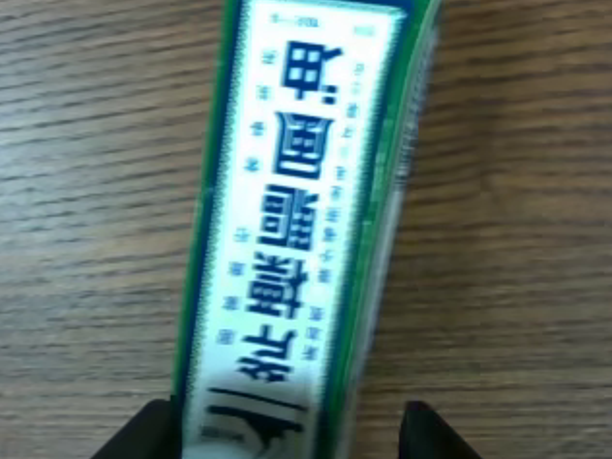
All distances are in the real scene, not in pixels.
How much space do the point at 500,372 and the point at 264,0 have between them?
7.9 centimetres

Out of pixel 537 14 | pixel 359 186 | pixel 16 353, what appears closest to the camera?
pixel 359 186

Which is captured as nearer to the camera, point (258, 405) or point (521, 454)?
point (258, 405)

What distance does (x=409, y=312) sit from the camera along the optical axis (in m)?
0.121

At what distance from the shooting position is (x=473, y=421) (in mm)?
121

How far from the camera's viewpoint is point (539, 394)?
11.9 centimetres

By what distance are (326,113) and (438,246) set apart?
4.1cm

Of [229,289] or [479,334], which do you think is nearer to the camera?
[229,289]

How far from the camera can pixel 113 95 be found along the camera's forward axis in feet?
0.413

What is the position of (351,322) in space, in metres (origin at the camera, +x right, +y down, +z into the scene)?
(0.007, 0.014, 0.094)

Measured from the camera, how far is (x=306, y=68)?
9.1cm

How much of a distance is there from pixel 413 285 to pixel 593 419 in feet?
0.133

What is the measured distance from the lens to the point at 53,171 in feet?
0.424

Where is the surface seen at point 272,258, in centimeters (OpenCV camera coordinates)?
(-0.5, 0.4, 9.5)

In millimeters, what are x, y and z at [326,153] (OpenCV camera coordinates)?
(3, -11, 92)

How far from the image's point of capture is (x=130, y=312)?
0.424 feet

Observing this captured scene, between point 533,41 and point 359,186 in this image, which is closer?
point 359,186

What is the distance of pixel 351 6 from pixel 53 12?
0.071m

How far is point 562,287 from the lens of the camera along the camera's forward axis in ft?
0.383

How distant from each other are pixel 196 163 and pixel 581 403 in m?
0.086

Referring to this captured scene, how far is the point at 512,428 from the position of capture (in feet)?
0.395

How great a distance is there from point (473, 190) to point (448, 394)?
3.9 cm

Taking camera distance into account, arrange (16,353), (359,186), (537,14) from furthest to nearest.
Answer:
(16,353), (537,14), (359,186)
